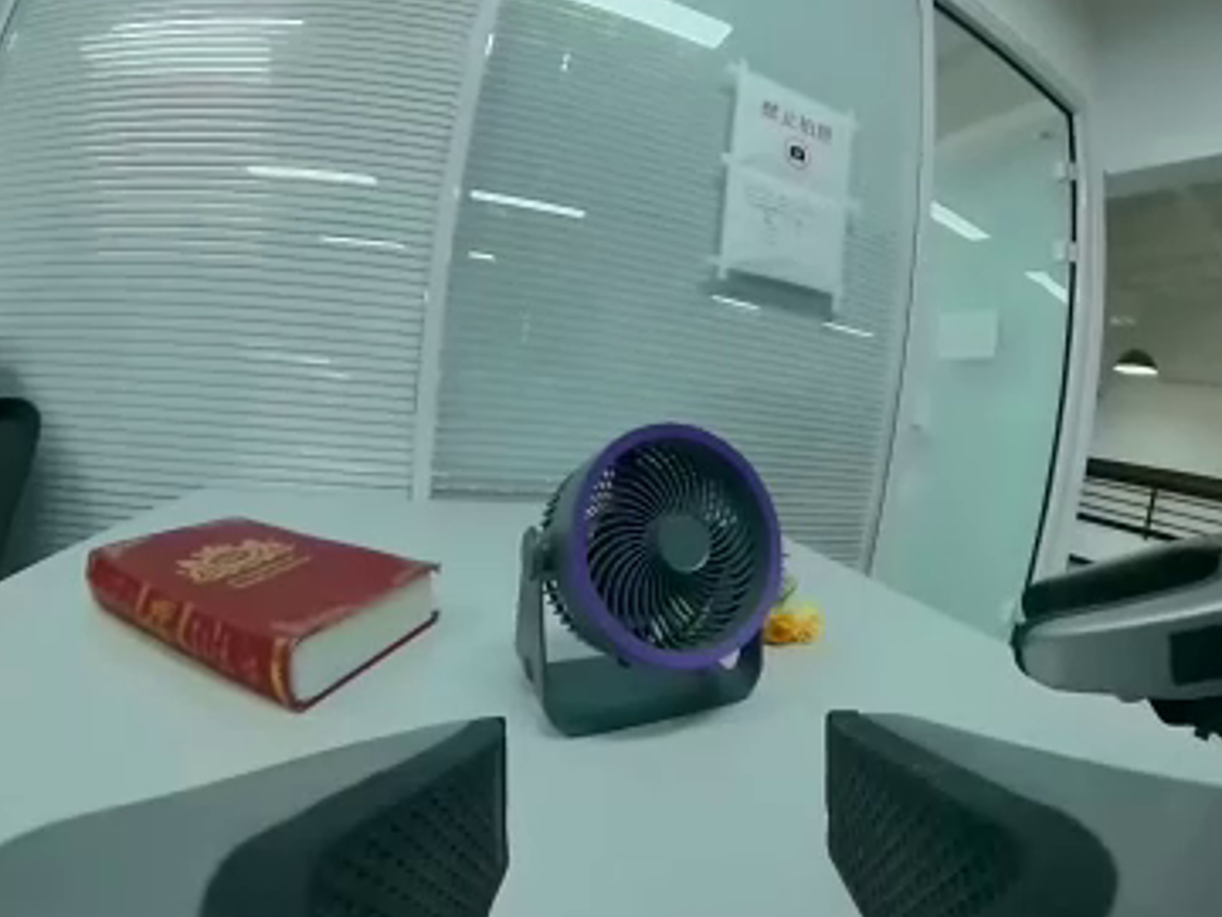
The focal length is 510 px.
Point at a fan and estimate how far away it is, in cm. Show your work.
Pixel: (656, 548)
Edges: (521, 580), (779, 580)
Span in pixels = 779 - 521 = 258 px
Physical span ≈ 17.0 cm
Distance from the camera = focal length × physical span / span in pixels = 510 × 17.0 / 258 = 33.6 cm
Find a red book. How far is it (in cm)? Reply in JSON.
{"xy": [273, 609], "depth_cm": 29.5}
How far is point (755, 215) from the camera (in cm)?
104.0
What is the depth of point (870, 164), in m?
1.142
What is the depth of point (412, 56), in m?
0.725
